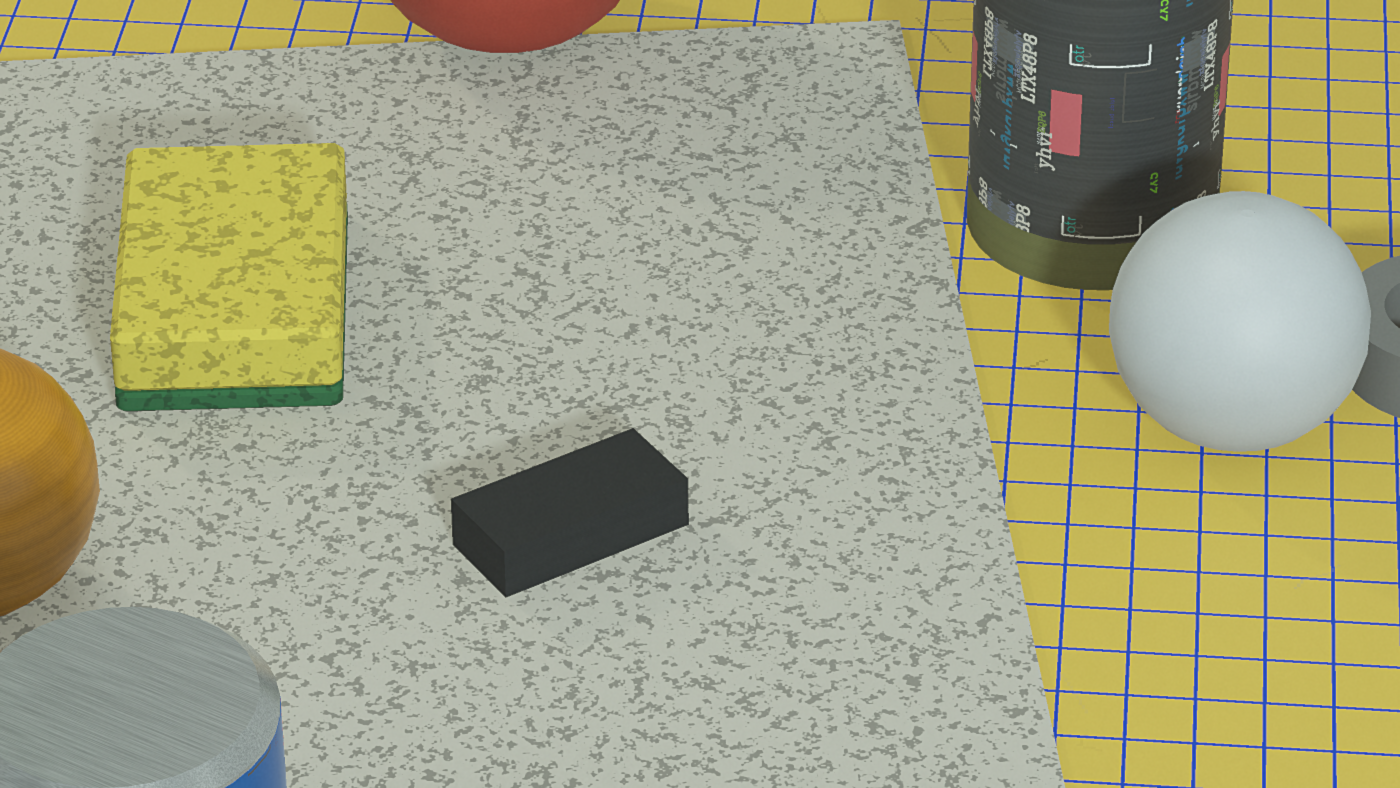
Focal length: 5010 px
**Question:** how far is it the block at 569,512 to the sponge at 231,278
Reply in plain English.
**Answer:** distance from the block at 569,512 to the sponge at 231,278 is roughly 0.13 m

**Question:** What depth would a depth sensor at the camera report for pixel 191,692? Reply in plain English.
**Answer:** The picture puts pixel 191,692 at a depth of 1.02 m.

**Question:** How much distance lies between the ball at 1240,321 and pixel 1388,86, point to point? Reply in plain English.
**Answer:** The Euclidean distance from the ball at 1240,321 to pixel 1388,86 measures 0.21 m.

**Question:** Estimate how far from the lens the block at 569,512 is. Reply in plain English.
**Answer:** The block at 569,512 has a depth from the camera of 1.25 m.

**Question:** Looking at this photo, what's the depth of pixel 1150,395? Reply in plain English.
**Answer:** From the look of it, pixel 1150,395 is 1.27 m from the camera.

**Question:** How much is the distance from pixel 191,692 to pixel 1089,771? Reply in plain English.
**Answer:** A straight line from pixel 191,692 to pixel 1089,771 would be 0.26 m long.

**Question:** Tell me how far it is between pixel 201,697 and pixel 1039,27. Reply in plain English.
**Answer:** distance from pixel 201,697 to pixel 1039,27 is roughly 0.38 m

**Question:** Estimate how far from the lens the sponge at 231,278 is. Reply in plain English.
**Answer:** The range from the camera to the sponge at 231,278 is 1.31 m.

